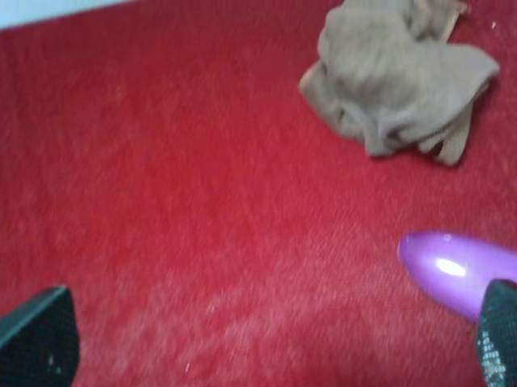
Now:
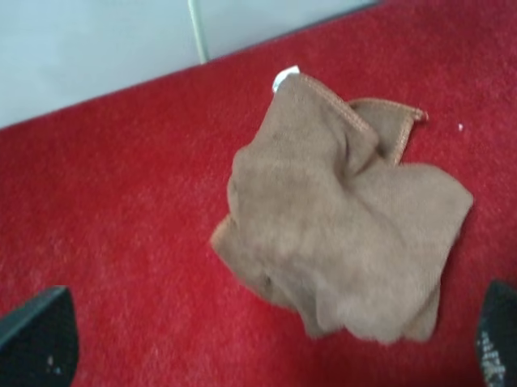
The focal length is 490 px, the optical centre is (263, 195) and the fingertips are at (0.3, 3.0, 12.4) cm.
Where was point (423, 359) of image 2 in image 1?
[449, 185]
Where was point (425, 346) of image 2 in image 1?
[451, 176]
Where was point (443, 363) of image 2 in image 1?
[465, 188]
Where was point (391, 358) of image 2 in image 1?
[426, 180]
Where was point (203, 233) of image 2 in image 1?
[290, 84]
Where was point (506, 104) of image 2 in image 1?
out of view
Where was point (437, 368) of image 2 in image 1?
[460, 192]
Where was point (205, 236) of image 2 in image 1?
[291, 86]
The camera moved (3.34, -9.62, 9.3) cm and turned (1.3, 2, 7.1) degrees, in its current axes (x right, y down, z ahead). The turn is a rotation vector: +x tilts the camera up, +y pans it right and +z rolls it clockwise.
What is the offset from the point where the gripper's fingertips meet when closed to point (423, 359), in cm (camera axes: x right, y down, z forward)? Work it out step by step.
Same point in image 1: (449, 185)
Lens distortion: small
Corrected for the turn = (449, 185) rotated by (-1.3, -2, -7.1) degrees = (428, 175)
Shift in y = 175 - 359 = -184 px
Pixels from centre = 175 - 195 = -20 px
Depth = (focal length * move down - pixels from centre * move ahead) / shift = (490 * (-9.62) - (-20) * 9.3) / (-184) = (-4713.8 - (-186)) / (-184) = -4527.8 / (-184) = 24.6 cm
Right of the camera: about 7.9 cm
Down from the camera: about 8.1 cm
Offset = (right, down, depth) - fingertips = (7.9, 8.1, 24.6) - (0.3, 3.0, 12.4) = (7.6, 5.1, 12.2) cm
If I closed now, would that point be between the fingertips? no
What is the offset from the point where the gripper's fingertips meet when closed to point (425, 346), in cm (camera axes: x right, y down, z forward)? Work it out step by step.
Same point in image 1: (451, 176)
Lens distortion: small
Corrected for the turn = (451, 176) rotated by (-1.3, -2, -7.1) degrees = (428, 166)
Shift in y = 166 - 346 = -180 px
Pixels from centre = 166 - 195 = -29 px
Depth = (focal length * move down - pixels from centre * move ahead) / shift = (490 * (-9.62) - (-29) * 9.3) / (-180) = (-4713.8 - (-269.7)) / (-180) = -4444.1 / (-180) = 24.7 cm
Right of the camera = (x - centre x) * depth / focal length = (425 - 263) * 24.7 / 490 = 8.2 cm
Down from the camera = (y - centre y) * depth / focal length = (346 - 195) * 24.7 / 490 = 7.6 cm
Offset = (right, down, depth) - fingertips = (8.2, 7.6, 24.7) - (0.3, 3.0, 12.4) = (7.9, 4.6, 12.3) cm
If I closed now, would that point be between the fingertips? no
